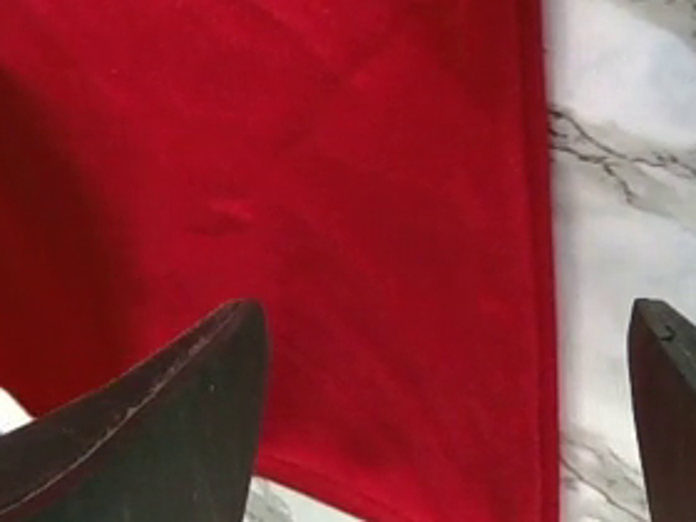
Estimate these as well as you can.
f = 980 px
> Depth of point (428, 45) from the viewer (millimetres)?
Approximately 185 millimetres.
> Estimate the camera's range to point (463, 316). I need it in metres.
The depth is 0.219 metres.
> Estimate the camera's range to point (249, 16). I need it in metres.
Its depth is about 0.211 metres.
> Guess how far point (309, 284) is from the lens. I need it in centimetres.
Close to 24.5 centimetres.
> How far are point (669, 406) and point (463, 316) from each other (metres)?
About 0.107 metres, straight-line.
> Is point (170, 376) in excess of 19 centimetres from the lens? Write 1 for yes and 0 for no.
0
